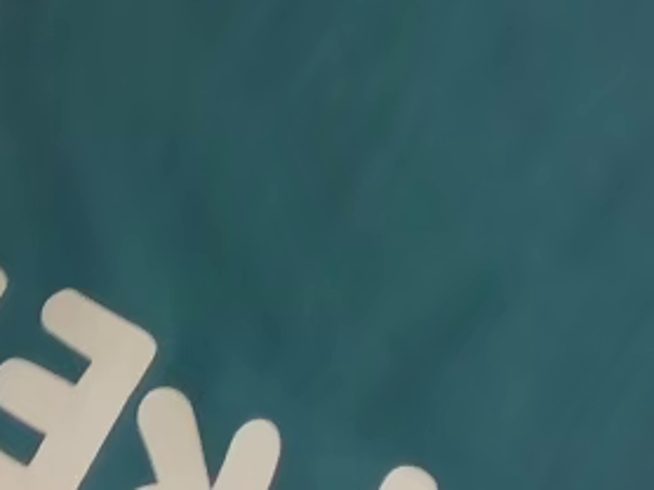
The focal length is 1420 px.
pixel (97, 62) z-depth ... 14 inches
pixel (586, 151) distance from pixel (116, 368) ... 5 inches
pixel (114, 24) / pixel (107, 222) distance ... 2 inches
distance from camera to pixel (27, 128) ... 14 inches
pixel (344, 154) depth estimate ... 14 inches
